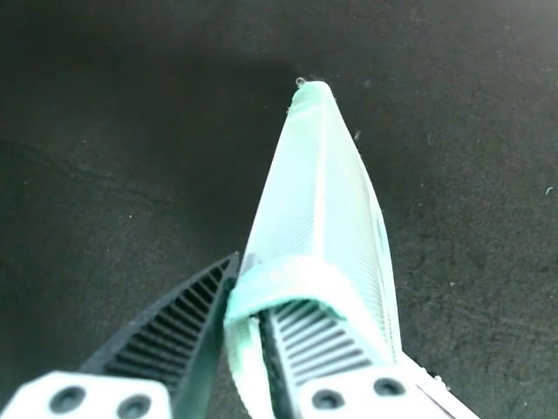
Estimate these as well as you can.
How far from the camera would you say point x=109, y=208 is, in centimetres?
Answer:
about 27 centimetres
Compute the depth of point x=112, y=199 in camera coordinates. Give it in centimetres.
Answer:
about 28 centimetres
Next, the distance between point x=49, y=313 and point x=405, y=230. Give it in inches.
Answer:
about 10 inches
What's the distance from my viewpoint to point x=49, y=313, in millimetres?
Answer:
about 271 millimetres
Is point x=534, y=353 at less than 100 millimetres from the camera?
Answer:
no
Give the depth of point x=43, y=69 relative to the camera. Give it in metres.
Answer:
about 0.27 metres
